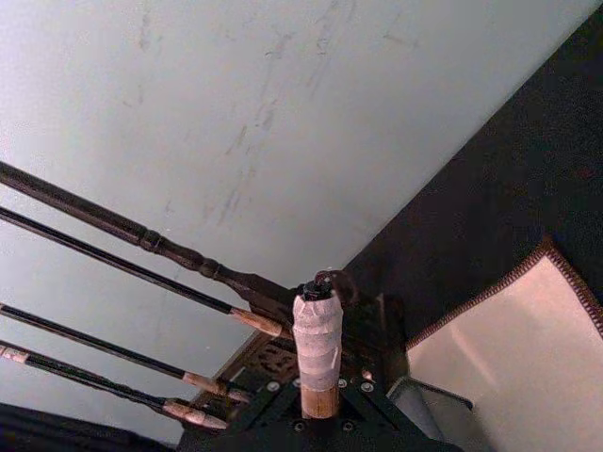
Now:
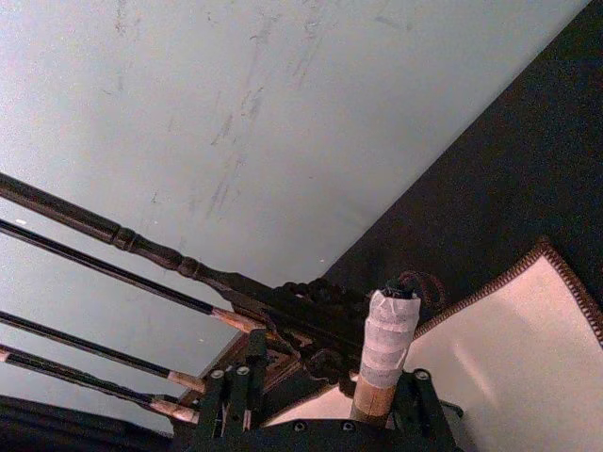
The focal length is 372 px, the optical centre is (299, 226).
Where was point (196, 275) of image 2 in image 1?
[216, 275]
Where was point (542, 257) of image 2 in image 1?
[544, 257]
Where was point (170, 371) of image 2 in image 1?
[185, 372]
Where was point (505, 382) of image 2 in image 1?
[512, 375]
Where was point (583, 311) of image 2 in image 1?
[584, 305]
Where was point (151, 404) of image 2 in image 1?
[164, 406]
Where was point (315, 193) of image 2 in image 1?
[324, 201]
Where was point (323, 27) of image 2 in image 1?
[335, 44]
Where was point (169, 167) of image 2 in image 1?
[184, 175]
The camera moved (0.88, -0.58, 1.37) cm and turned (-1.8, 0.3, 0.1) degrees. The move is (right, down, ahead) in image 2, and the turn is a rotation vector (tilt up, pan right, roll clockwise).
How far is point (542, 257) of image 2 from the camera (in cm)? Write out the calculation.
Match in image 1: (544, 257)
Lens distortion: small
With the camera's turn undone = (544, 257) rotated by (1.8, -0.3, -0.1) degrees = (541, 245)
Parallax in y = 245 - 257 = -12 px
Pixels from centre = 245 - 226 = 19 px
Depth = (focal length × move down - pixels from centre × move ahead) / parallax = (372 × (-0.58) - 19 × 1.37) / (-12) = (-215.76 - 26.03) / (-12) = -241.79 / (-12) = 20.1 cm
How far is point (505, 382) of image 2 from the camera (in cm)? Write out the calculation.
Match in image 1: (512, 375)
Lens distortion: small
With the camera's turn undone = (512, 375) rotated by (1.8, -0.3, -0.1) degrees = (507, 361)
Parallax in y = 361 - 382 = -21 px
Pixels from centre = 361 - 226 = 135 px
Depth = (focal length × move down - pixels from centre × move ahead) / parallax = (372 × (-0.58) - 135 × 1.37) / (-21) = (-215.76 - 184.95) / (-21) = -400.71 / (-21) = 19.1 cm
